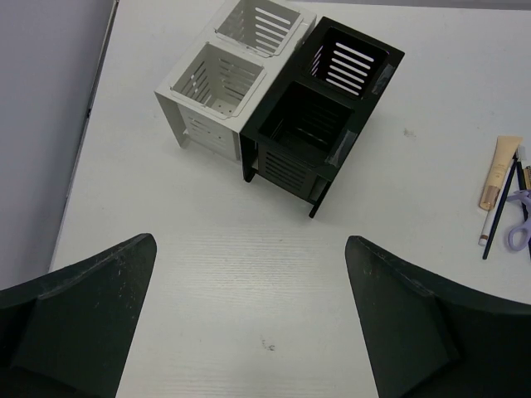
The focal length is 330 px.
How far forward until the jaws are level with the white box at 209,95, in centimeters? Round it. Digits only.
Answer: 31
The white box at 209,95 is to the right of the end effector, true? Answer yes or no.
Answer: No.
